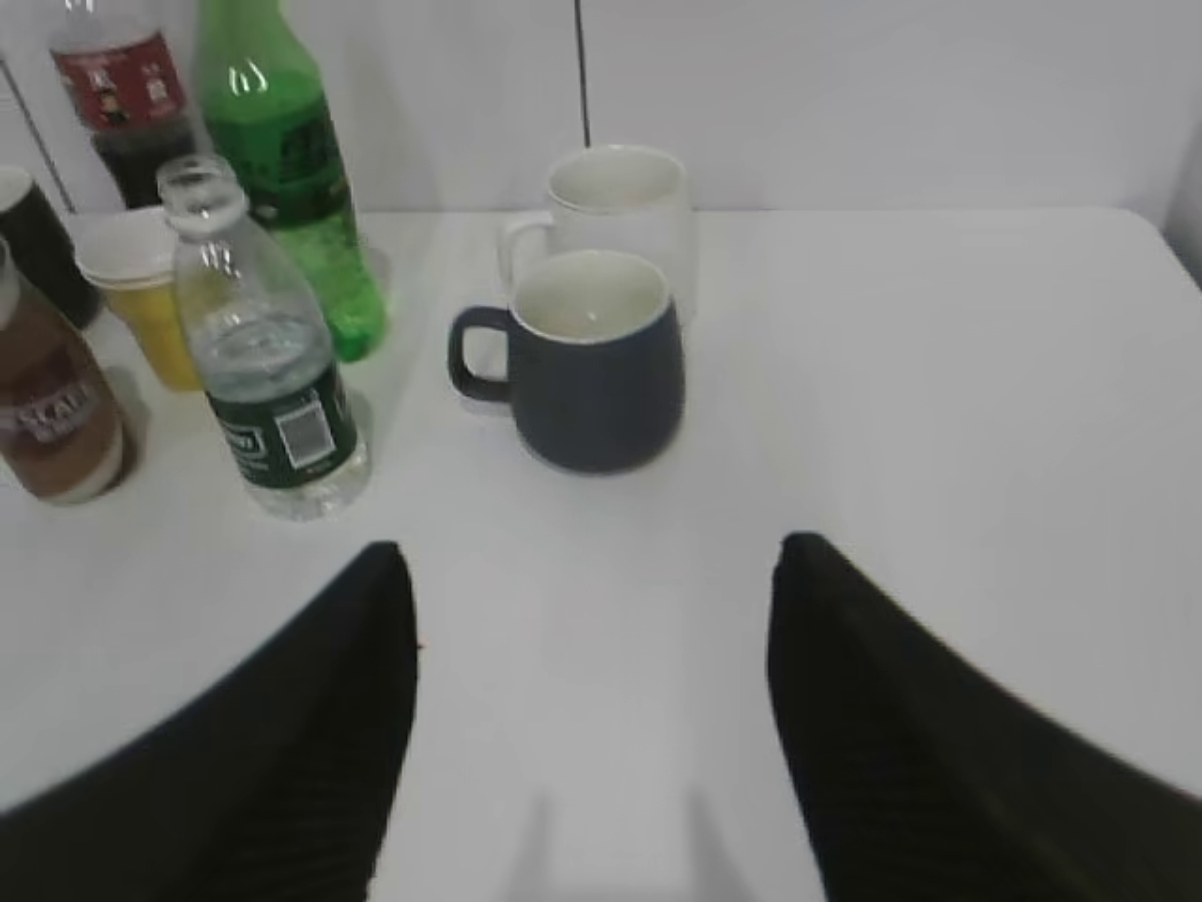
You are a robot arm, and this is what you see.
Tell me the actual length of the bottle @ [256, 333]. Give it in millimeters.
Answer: 166 millimeters.
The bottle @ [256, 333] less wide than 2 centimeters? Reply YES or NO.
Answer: NO.
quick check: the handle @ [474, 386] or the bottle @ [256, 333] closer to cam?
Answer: The bottle.
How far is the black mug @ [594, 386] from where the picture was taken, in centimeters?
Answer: 41.3 centimeters.
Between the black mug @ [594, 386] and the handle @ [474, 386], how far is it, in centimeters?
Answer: 9.0 centimeters.
